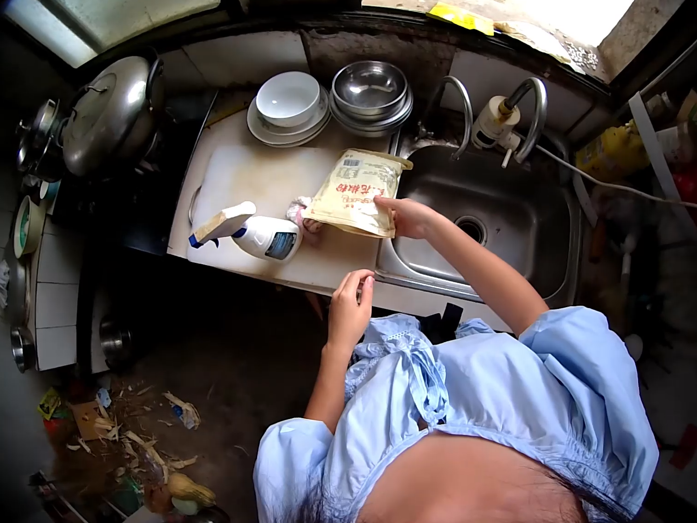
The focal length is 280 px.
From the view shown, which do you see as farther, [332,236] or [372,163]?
[332,236]

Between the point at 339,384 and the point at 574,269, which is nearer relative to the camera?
the point at 339,384

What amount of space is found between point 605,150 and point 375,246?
1.915ft

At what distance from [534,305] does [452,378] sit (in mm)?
173

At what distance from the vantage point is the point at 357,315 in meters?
0.39

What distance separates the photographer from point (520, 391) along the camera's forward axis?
0.599 feet

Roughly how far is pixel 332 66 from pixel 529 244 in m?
0.72

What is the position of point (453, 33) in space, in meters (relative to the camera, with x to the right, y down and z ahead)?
(0.192, -0.426, 0.374)

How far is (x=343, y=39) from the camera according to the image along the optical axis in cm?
45.1

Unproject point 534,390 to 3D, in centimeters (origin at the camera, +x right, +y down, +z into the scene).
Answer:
(15.1, 10.5, 17.6)

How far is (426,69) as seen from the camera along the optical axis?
0.49 metres

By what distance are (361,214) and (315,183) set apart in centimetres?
16.1

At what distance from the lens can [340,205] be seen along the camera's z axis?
1.601 feet

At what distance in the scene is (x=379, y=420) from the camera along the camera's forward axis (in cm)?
22.1

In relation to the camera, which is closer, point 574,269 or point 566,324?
point 566,324

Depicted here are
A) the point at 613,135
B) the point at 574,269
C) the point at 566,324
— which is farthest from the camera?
the point at 574,269

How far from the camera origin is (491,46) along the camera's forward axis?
0.37m

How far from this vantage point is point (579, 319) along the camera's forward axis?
0.20m

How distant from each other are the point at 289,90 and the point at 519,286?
0.59 m

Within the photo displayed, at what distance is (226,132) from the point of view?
25.03 inches

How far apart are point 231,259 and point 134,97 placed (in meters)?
0.41

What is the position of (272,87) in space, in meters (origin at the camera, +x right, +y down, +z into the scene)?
(-0.169, -0.381, 0.524)

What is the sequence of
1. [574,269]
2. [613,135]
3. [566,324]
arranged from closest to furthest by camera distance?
[566,324] < [613,135] < [574,269]
